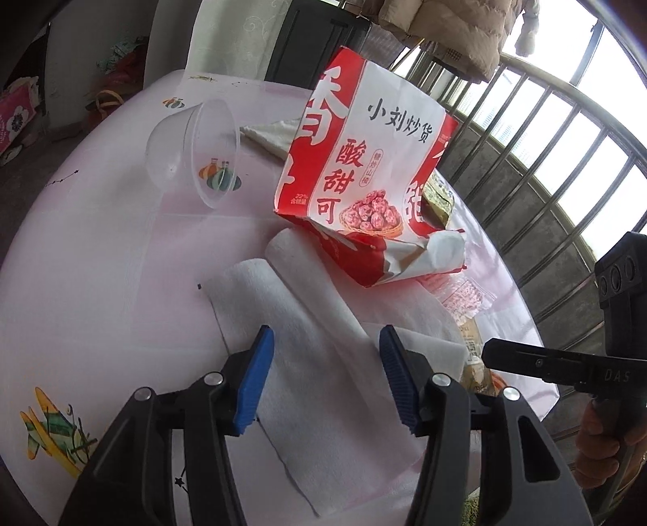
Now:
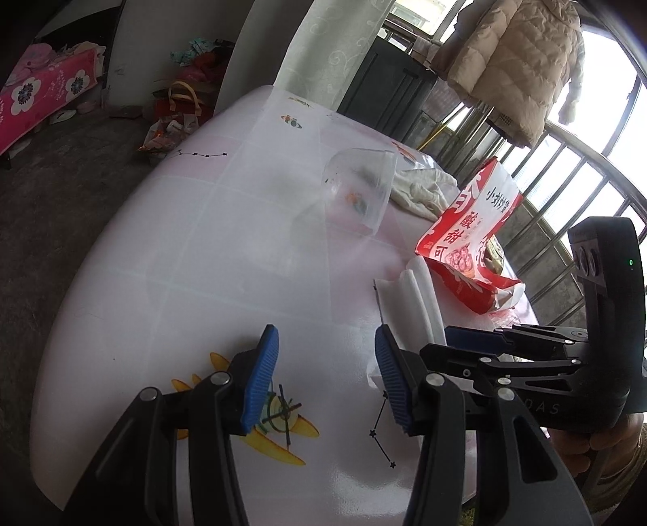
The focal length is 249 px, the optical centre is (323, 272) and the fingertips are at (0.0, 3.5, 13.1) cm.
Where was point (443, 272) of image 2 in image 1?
[314, 231]
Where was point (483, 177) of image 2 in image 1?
[345, 84]
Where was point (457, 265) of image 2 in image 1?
[368, 222]
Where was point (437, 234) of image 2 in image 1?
[303, 181]
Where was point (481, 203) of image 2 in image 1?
[362, 125]
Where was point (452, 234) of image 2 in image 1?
[334, 178]
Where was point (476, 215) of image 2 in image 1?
[364, 144]
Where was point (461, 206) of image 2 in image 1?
[319, 132]
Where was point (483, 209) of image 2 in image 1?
[373, 134]
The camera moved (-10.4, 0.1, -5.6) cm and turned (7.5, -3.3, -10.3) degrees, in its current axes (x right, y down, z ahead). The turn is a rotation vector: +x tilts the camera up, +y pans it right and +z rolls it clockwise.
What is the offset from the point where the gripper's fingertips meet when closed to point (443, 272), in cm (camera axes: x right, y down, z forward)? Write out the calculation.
In image 1: (314, 231)
Lens distortion: too large to triangulate
Depth by eye ≈ 21.3 cm
Right of the camera ≈ 11.1 cm
Down from the camera ≈ 0.0 cm
From the fingertips = (right, down, depth) − fingertips = (11.1, 0.0, 21.3) − (0.0, 3.5, 13.1) = (11.1, -3.5, 8.2) cm
Would closing now pinch that exact spot? no
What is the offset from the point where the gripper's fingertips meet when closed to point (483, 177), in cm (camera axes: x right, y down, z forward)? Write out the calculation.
In image 1: (345, 84)
Lens distortion: too large to triangulate
Depth by eye ≈ 17.6 cm
Right of the camera ≈ 14.2 cm
Down from the camera ≈ -8.5 cm
From the fingertips = (right, down, depth) − fingertips = (14.2, -8.5, 17.6) − (0.0, 3.5, 13.1) = (14.2, -12.0, 4.5) cm
Would closing now pinch that exact spot? no
